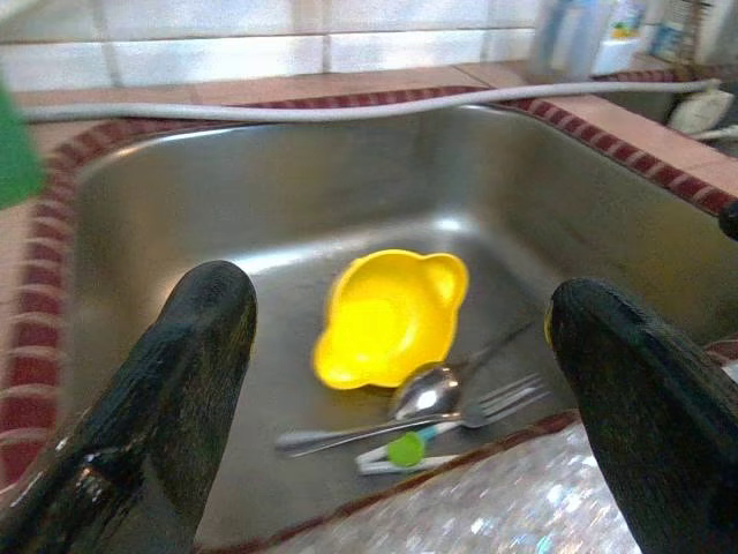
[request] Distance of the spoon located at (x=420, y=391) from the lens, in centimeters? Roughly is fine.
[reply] Approx. 35 centimeters
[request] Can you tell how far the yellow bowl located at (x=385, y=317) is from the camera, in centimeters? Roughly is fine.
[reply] Approx. 39 centimeters
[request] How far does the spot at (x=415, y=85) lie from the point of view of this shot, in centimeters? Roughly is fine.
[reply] Approx. 45 centimeters
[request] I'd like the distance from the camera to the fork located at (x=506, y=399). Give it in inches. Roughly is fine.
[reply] Approx. 14 inches
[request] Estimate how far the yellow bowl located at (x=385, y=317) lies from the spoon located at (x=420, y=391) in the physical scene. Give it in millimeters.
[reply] Approx. 69 millimeters
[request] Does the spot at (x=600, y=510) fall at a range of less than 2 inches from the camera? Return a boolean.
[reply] False
